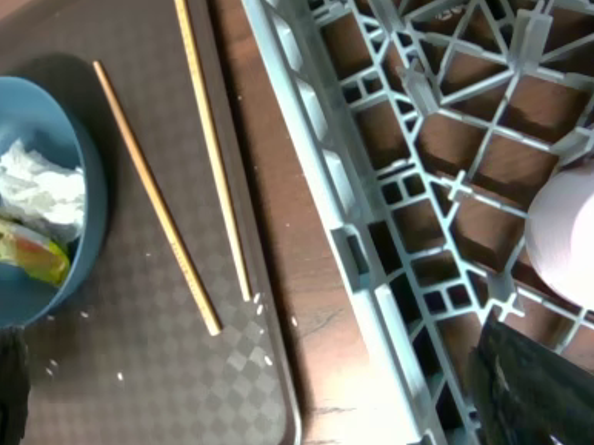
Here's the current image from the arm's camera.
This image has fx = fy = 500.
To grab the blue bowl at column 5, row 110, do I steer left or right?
Left.
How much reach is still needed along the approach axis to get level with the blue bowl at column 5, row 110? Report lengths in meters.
Approx. 0.337 m.
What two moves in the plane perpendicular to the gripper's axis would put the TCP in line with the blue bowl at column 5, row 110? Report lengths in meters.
0.203 m left; 0.046 m down.
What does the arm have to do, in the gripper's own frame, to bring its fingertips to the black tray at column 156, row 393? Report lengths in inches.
2.6 in left; 8.8 in down; 7.9 in forward.
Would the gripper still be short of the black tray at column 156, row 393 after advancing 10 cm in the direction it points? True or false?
True.
